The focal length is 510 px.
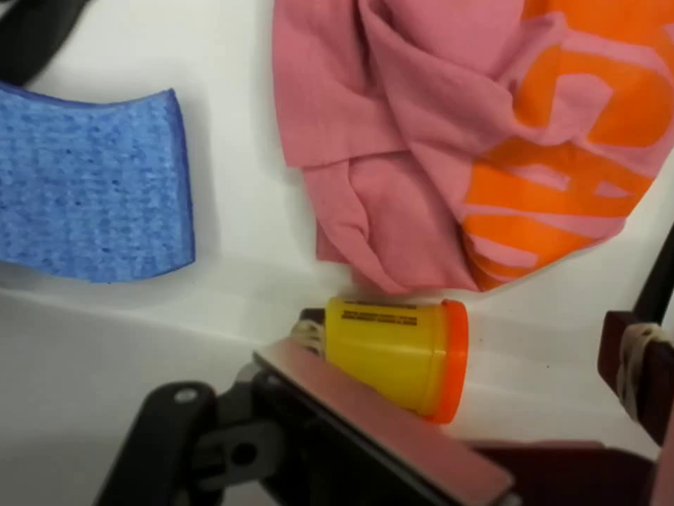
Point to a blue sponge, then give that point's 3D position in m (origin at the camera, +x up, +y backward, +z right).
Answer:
(50, 183), at (0.024, -0.183, -0.098)

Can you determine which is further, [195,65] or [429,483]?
[195,65]

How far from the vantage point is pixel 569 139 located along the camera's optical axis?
0.604 ft

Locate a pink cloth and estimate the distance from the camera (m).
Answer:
(394, 147), 0.188 m

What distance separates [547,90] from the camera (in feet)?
0.552

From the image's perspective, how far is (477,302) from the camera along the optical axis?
0.236 m

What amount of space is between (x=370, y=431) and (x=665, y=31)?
0.624 ft

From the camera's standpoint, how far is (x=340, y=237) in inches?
7.89

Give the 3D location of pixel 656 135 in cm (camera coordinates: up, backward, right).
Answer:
(4.7, -19.8, 12.7)

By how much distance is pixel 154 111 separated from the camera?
6.97 inches

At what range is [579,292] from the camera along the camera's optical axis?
0.786 feet

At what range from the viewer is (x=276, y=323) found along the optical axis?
0.227 m

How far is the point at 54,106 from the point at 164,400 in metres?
0.121

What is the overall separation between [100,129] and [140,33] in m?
0.042

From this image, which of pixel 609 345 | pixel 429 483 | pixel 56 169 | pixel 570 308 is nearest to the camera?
pixel 429 483

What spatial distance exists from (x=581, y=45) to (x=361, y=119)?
0.269 ft

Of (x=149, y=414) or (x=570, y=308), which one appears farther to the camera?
(x=570, y=308)

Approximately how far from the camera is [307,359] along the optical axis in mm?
125

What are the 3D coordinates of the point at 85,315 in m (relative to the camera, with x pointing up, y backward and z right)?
(-0.026, -0.218, -0.103)
